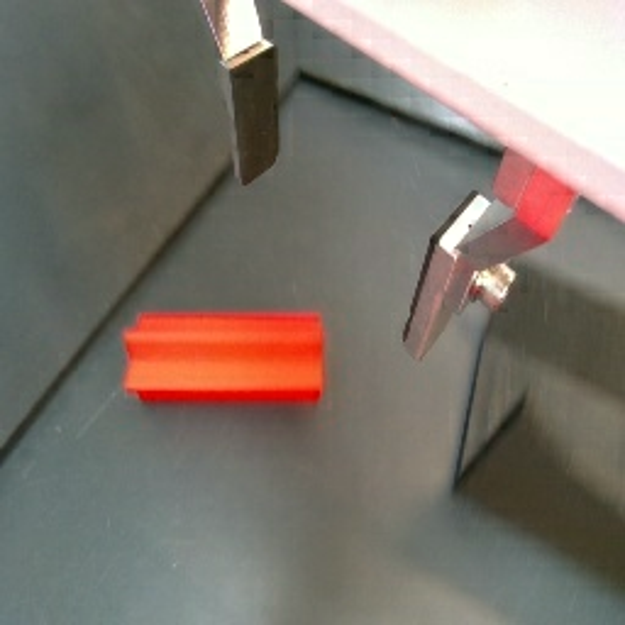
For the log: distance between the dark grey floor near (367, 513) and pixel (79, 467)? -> The straight-line distance between the dark grey floor near (367, 513) and pixel (79, 467) is 5.8 inches.
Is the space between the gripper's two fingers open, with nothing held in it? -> Yes, nothing is held.
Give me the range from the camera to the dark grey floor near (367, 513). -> Measured from the camera, the dark grey floor near (367, 513) is 7.5 inches away.
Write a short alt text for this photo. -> Open gripper above a red-orange ridged block on grey
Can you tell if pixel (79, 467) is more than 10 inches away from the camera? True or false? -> false
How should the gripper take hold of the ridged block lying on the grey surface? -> Grip it across its long sides, near the middle.
